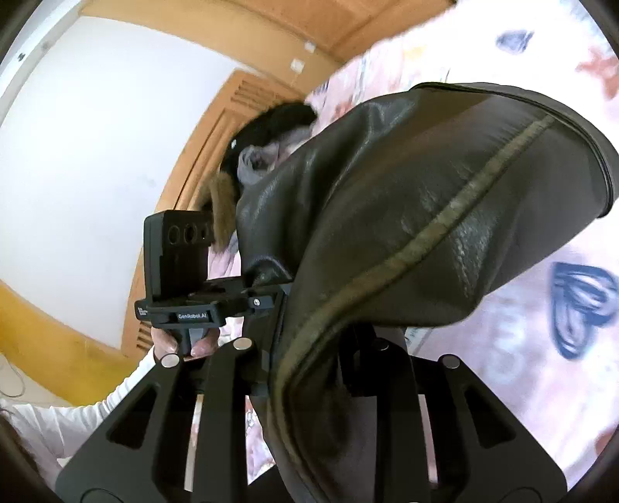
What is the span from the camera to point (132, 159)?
0.952m

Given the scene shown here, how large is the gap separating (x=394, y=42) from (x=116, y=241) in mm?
1572

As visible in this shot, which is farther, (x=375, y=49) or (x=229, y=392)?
(x=375, y=49)

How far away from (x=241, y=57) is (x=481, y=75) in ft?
4.795

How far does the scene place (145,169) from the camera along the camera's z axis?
993 millimetres

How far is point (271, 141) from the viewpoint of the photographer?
98.7 cm

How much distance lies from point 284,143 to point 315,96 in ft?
1.299

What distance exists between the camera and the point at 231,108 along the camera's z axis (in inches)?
45.41

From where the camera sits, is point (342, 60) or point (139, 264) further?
point (342, 60)

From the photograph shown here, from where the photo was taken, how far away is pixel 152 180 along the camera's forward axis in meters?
1.017

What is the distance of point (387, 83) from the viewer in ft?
1.996

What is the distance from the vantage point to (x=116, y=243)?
937mm

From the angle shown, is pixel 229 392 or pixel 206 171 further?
pixel 206 171

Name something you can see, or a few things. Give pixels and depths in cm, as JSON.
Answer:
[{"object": "wooden headboard", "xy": [217, 128], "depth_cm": 112.8}]

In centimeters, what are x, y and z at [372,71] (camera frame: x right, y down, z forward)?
(23.3, -64.4, 72.5)

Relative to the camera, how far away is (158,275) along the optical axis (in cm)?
20.5

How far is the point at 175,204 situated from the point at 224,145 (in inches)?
15.96

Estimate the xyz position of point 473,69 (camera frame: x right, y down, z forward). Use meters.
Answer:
(0.352, -0.372, 0.326)
